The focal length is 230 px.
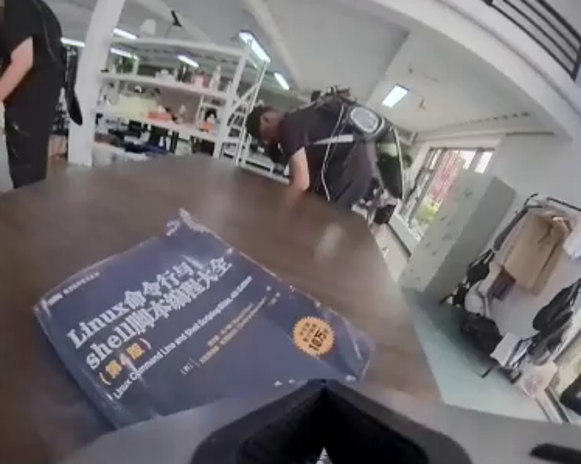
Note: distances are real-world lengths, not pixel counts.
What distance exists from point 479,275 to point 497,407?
1.34m

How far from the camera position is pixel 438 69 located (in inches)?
96.48

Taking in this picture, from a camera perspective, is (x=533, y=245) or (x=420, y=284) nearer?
(x=533, y=245)

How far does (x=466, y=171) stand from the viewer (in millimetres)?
2626

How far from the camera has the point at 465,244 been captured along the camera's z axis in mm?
2357

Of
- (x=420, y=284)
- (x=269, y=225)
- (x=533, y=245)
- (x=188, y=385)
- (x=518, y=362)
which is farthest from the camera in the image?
(x=420, y=284)

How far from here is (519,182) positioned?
2071 mm

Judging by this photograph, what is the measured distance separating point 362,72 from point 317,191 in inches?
149.91

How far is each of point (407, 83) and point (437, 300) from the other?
11.047ft

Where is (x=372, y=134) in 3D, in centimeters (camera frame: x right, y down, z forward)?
(40.0, -50.5, 111.6)

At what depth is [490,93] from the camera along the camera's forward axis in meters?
2.28

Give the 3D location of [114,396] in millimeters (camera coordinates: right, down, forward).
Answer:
(-117, 100, 111)

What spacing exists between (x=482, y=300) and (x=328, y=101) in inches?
84.77

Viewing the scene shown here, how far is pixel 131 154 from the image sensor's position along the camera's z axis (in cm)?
252.7

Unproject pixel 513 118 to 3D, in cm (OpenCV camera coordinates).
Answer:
(302.7, -172.7, 232.9)

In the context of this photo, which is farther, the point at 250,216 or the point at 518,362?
the point at 518,362

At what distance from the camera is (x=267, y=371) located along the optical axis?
0.16 metres

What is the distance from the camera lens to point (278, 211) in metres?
0.66

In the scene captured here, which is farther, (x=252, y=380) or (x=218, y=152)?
(x=218, y=152)

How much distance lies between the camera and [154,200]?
46.8 cm

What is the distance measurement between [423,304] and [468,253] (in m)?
0.91

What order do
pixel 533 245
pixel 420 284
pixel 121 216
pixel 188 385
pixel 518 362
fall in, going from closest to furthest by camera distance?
1. pixel 188 385
2. pixel 121 216
3. pixel 518 362
4. pixel 533 245
5. pixel 420 284

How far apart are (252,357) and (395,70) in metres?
4.01
